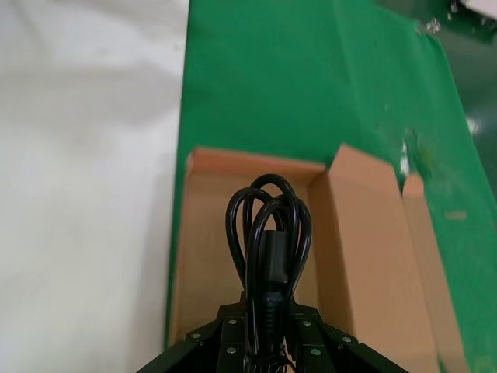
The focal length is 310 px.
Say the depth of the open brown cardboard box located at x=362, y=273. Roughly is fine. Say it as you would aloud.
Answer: Three hundred sixty-nine millimetres
